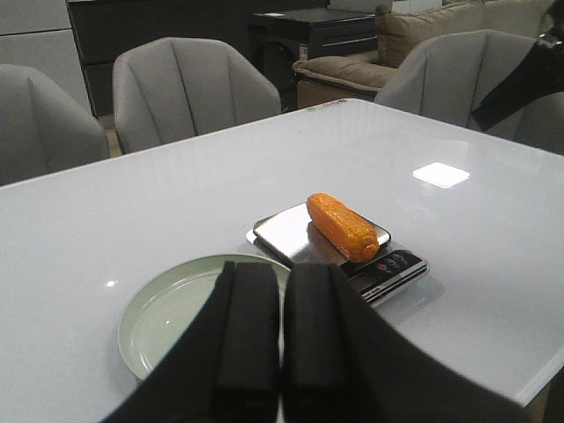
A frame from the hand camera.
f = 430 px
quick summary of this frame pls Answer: A dark gripper reaches over a white table with a pale green plate and an orange carrot-like item on a silver and black object, with grey chairs and a brown sofa behind.
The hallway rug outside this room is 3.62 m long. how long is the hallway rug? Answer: 3.62 m
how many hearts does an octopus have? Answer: An octopus has three hearts.
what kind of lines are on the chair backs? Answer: Vertical seam lines
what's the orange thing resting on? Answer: It's resting on a flat silver and black object on the table.
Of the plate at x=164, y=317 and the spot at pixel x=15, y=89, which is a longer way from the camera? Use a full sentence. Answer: Of the plate at x=164, y=317 and the spot at pixel x=15, y=89, the one with the larger depth is the spot at pixel x=15, y=89.
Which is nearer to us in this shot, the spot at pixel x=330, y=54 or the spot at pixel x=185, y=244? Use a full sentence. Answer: Of the two, the spot at pixel x=330, y=54 and the spot at pixel x=185, y=244, the one nearest the camera is the spot at pixel x=185, y=244.
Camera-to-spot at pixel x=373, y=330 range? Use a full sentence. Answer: From where the picture was taken, the spot at pixel x=373, y=330 is about 81 millimetres away.
